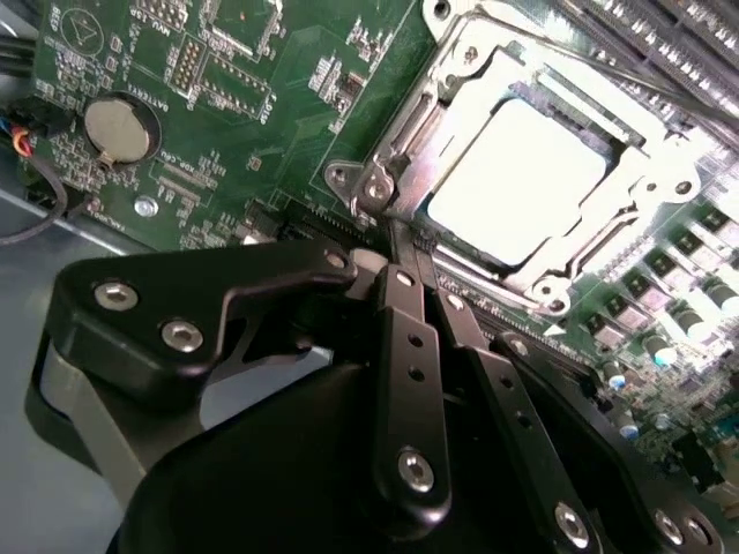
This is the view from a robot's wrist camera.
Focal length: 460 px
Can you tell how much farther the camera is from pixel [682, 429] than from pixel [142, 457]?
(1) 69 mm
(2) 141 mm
2

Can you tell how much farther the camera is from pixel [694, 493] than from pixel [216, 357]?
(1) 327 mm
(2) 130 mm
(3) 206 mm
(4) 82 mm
2

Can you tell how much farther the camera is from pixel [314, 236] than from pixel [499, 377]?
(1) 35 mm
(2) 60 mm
2

